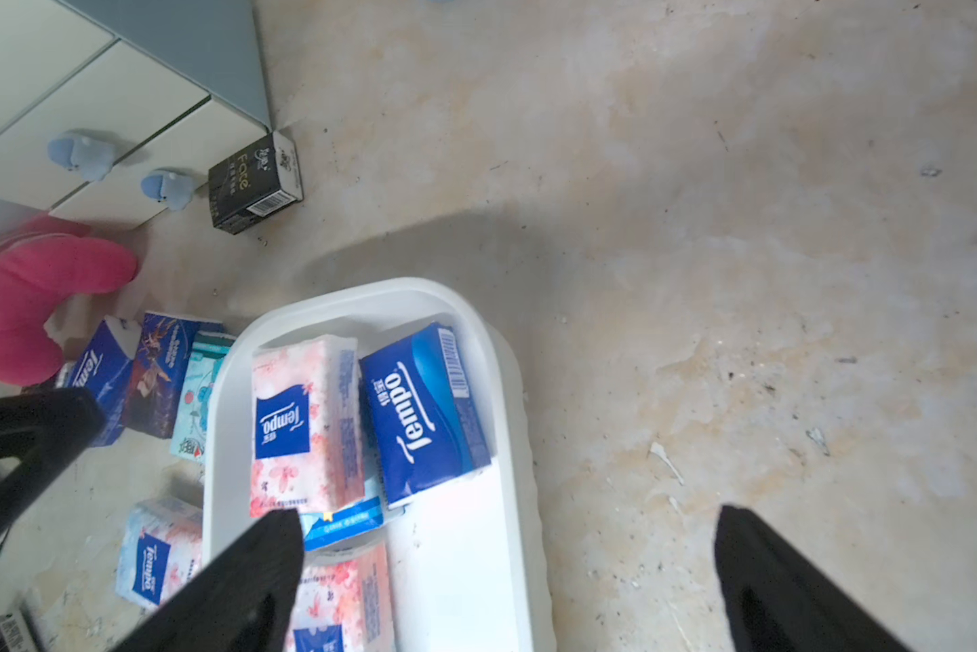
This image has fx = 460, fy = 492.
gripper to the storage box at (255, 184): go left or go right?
Left.

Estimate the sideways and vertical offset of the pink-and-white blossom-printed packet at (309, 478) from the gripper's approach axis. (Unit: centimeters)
Left 8.3 centimeters; down 8.1 centimeters.

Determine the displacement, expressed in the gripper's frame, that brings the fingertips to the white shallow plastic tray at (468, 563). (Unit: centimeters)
Left 1.2 centimeters; down 14.4 centimeters; forward 8.8 centimeters.

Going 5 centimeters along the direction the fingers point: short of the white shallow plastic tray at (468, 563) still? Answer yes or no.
Yes.

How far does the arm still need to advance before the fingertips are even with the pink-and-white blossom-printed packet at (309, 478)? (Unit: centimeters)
8.4 centimeters.

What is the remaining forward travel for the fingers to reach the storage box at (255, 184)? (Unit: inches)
9.6 inches.

